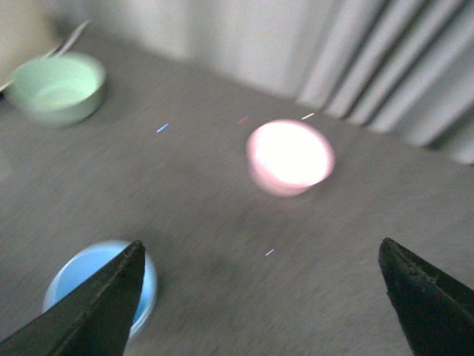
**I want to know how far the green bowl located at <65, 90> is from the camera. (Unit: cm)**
47.5 cm

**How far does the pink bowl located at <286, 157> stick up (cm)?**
4.8 cm

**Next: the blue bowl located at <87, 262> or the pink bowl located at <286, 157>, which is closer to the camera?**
The blue bowl

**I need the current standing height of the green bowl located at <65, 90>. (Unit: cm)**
4.1 cm

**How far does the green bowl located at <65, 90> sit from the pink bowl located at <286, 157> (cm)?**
37.6 cm

